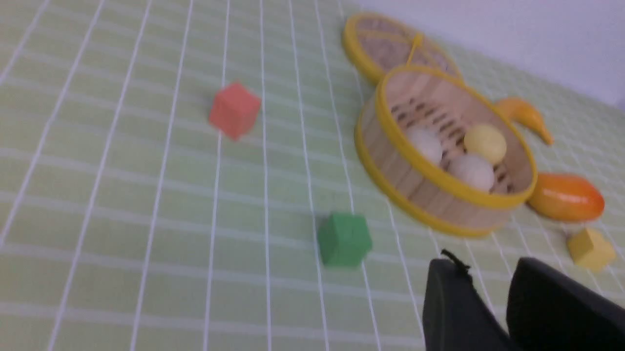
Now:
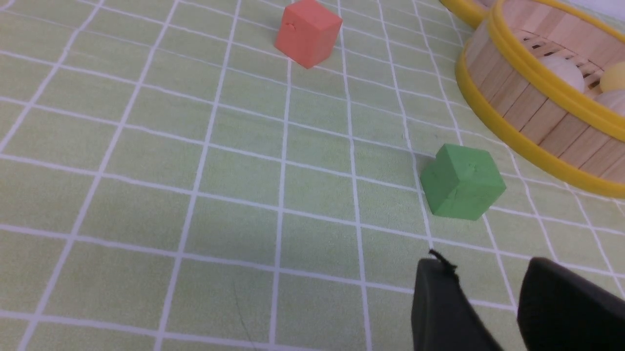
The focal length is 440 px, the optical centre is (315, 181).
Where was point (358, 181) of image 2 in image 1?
[269, 243]
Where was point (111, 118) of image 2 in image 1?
[78, 205]
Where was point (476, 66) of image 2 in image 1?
[368, 135]
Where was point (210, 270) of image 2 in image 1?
[159, 325]
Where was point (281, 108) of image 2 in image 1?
[212, 182]
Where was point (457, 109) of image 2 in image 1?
[352, 169]
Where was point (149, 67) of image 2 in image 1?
[105, 154]
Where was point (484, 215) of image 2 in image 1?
[363, 264]
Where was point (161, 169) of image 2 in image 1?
[120, 247]
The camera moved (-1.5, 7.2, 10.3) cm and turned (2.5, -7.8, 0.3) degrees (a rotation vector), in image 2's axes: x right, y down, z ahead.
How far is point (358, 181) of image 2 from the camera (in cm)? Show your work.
In image 1: (269, 243)
Lens distortion: small
Without the rotation = (269, 243) rotated by (-2.5, 7.8, -0.3) degrees = (329, 262)
Parallax in y = 262 - 181 = 81 px
Pixels from centre = 262 - 181 = 81 px
Depth = (focal length * move down - pixels from centre * move ahead) / parallax = (440 * 7.2 - 81 * 10.3) / 81 = (3168 - 834.3) / 81 = 2333.7 / 81 = 28.8 cm
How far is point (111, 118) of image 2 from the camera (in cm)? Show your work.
In image 1: (78, 205)
Lens distortion: small
Without the rotation = (78, 205) rotated by (-2.5, 7.8, -0.3) degrees = (150, 223)
Parallax in y = 223 - 118 = 105 px
Pixels from centre = 223 - 181 = 42 px
Depth = (focal length * move down - pixels from centre * move ahead) / parallax = (440 * 7.2 - 42 * 10.3) / 105 = (3168 - 432.6) / 105 = 2735.4 / 105 = 26.1 cm
